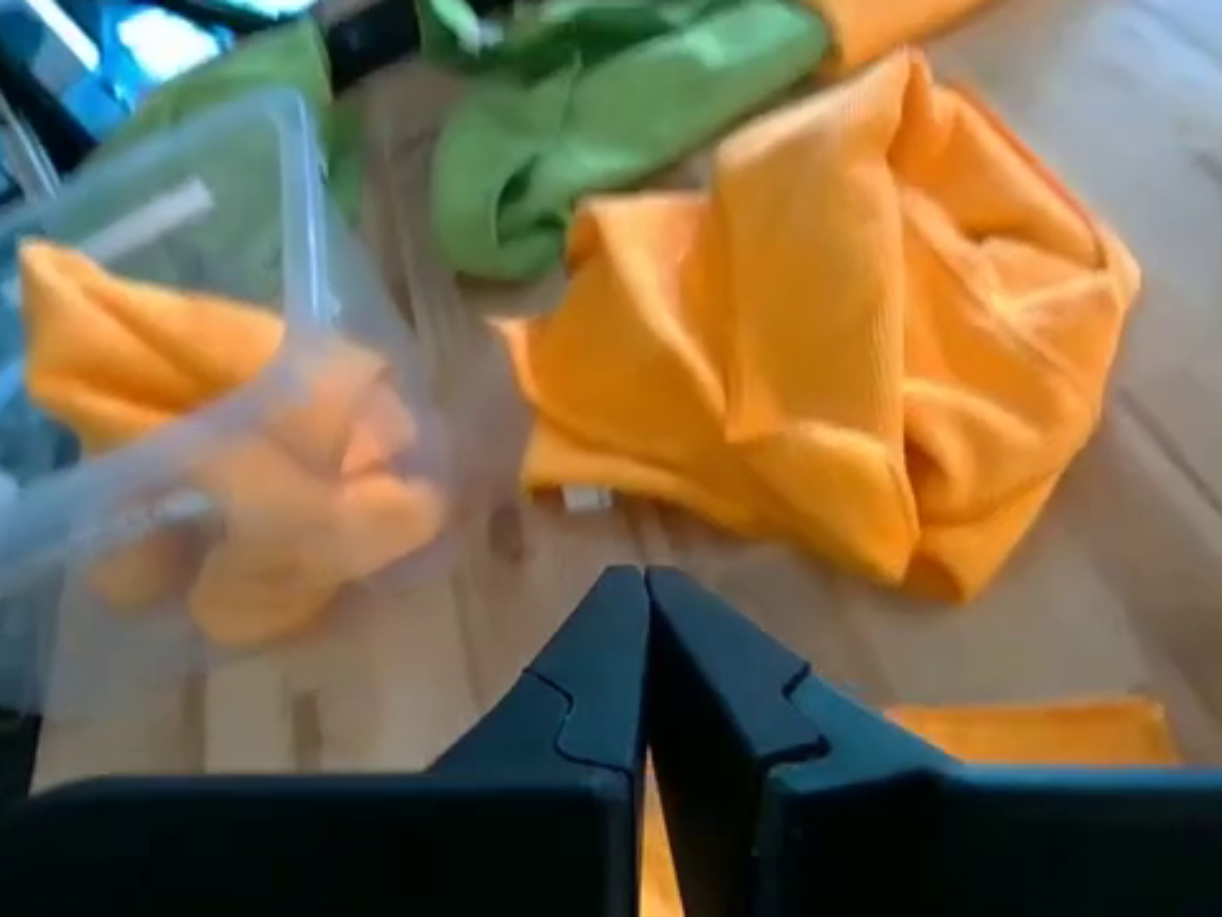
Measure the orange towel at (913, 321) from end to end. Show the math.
Physical span ≈ 24.0 cm
Opposite edges: (572, 230), (1106, 373)
Apparent span = √((1106 - 572)² + (373 - 230)²) = 553 px
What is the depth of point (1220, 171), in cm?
34.3
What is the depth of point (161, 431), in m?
0.24
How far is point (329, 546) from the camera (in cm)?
33.7
